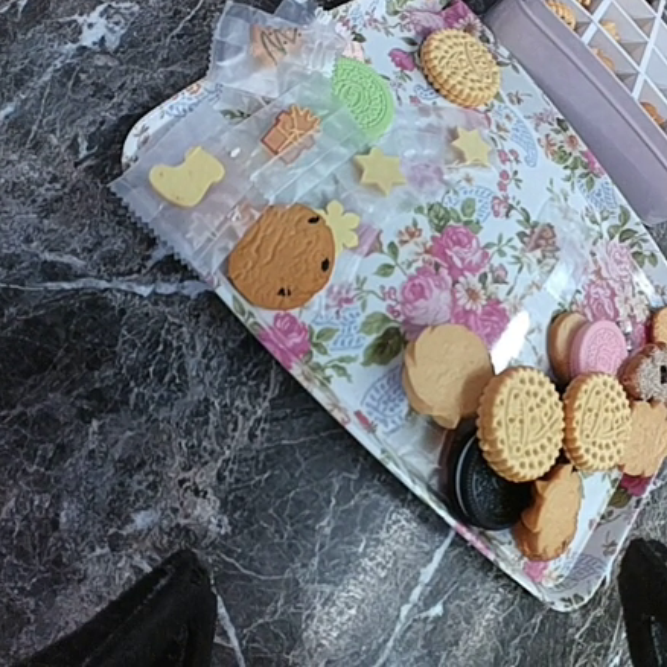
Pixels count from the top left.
Input: Where would the box @ (x=603, y=104) land, top or bottom, once the image is given a quarter-turn counterclockwise?
A. top
B. bottom
Output: A
Input: On which side of the cookies @ (x=544, y=425), left or right as the camera sees it, should a brace go so it doesn't tip when the gripper pulls it sideways?
A. right
B. left
Output: B
